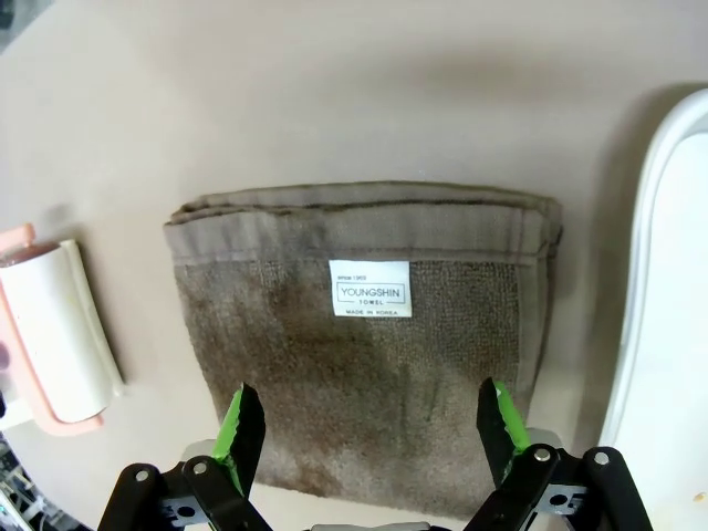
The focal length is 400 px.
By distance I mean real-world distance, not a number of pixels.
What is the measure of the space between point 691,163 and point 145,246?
0.837 feet

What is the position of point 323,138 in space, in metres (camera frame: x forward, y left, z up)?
(0.152, 0.012, 0.053)

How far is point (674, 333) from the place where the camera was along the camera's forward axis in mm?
131

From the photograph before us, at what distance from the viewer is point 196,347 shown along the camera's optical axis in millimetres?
193

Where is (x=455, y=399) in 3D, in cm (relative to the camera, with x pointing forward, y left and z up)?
(16.0, -4.2, -5.3)

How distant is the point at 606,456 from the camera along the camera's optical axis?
0.08m

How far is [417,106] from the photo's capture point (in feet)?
0.45

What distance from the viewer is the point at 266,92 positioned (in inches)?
5.98

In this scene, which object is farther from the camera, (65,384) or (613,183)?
(65,384)

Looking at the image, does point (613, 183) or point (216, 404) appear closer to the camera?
point (613, 183)

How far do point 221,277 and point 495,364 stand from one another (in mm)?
120

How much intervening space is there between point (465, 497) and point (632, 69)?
20.5cm

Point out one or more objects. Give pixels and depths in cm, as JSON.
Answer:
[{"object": "brown towel", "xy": [365, 343], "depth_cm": 16.2}]

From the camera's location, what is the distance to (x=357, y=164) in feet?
0.50

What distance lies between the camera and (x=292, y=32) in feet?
0.46

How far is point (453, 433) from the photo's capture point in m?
0.17

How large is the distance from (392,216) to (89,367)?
0.20 meters

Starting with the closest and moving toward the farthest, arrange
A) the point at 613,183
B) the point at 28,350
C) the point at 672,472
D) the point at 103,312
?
the point at 613,183 < the point at 672,472 < the point at 28,350 < the point at 103,312
